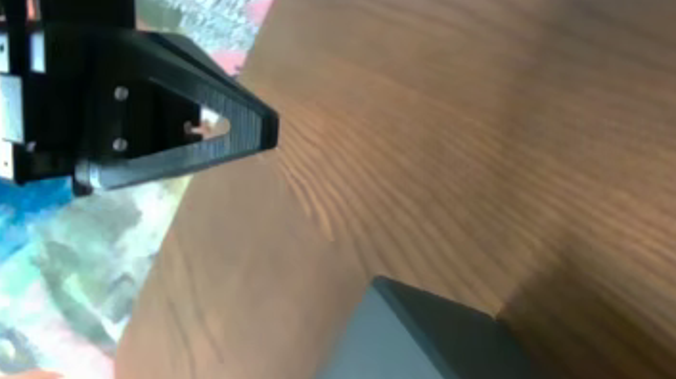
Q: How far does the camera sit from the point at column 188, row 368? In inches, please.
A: 28.0 inches
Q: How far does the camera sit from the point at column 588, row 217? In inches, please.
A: 12.0 inches
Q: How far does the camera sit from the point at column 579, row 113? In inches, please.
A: 13.2 inches
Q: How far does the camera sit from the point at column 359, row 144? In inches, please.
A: 21.3 inches
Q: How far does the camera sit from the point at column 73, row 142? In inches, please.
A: 10.4 inches
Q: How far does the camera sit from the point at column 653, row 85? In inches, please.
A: 11.8 inches
